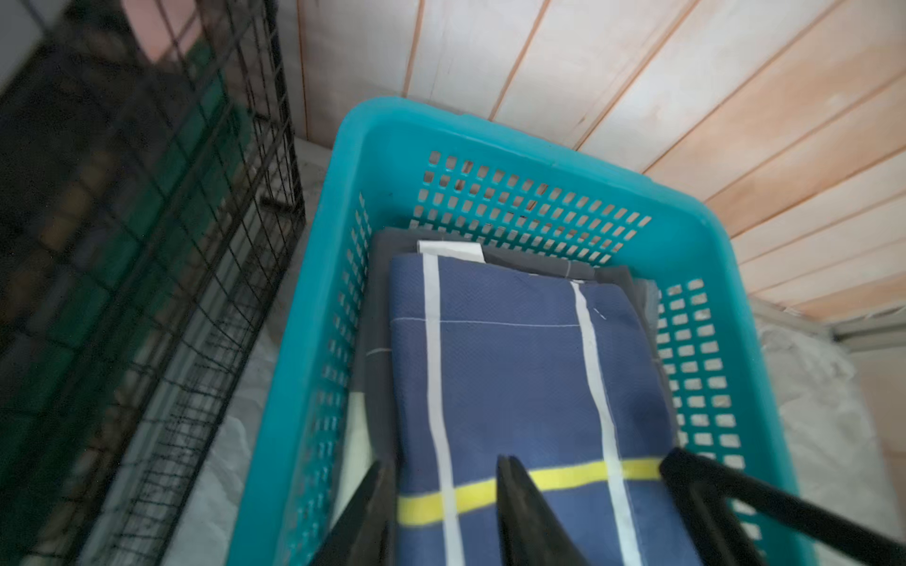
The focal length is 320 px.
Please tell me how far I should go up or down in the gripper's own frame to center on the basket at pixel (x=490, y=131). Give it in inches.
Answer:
Up: 3in.
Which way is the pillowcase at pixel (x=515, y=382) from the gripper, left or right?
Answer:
Right.
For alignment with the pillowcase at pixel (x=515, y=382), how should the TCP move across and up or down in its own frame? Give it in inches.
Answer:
Right: 1in, then down: 1in.
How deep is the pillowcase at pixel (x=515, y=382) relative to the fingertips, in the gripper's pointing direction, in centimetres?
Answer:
About 6cm.
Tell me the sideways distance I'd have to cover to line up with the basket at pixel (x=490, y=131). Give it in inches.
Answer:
Right: 1in.
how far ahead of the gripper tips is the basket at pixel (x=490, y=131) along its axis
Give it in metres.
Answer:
About 0.12m.
